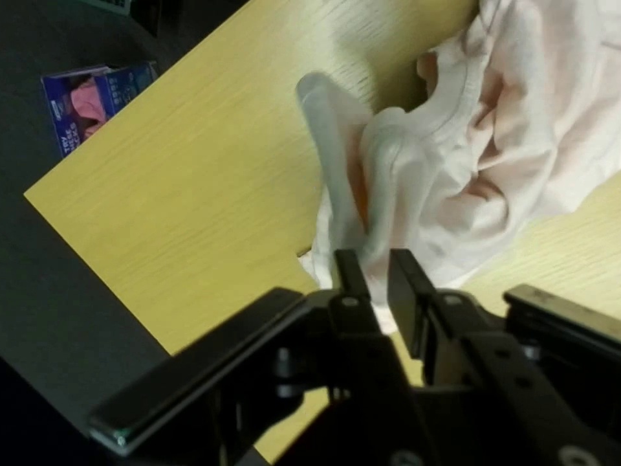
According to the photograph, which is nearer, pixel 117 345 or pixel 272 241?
pixel 272 241

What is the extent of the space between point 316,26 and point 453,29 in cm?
10.8

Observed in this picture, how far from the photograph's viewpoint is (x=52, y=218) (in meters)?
0.515

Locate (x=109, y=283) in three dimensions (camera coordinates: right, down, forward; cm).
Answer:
(-23.1, 5.8, 54.0)

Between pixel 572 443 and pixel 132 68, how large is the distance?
117.5cm

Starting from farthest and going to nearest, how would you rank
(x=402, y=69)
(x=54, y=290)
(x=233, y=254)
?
(x=54, y=290)
(x=233, y=254)
(x=402, y=69)

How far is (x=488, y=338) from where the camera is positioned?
0.104 metres

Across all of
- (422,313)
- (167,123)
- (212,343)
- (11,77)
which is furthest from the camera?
(11,77)

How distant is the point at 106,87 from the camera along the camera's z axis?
1.011 metres

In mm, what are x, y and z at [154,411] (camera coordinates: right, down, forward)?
(-28, 33, 86)

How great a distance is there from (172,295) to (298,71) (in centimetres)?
28.6

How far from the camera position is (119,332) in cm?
161.8

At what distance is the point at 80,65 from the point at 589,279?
1250 millimetres

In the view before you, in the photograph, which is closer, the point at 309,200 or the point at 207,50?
the point at 207,50

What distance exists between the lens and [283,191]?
17.98 inches

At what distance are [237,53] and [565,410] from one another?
1.272ft

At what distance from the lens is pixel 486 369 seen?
9.4cm

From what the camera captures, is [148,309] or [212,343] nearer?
[212,343]

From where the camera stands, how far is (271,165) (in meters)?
0.447

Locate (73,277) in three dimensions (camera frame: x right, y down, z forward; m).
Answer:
(-0.780, 0.148, 1.540)

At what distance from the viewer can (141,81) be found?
110.8cm

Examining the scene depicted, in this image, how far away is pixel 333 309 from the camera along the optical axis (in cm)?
12.2

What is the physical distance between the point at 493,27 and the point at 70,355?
179.2cm
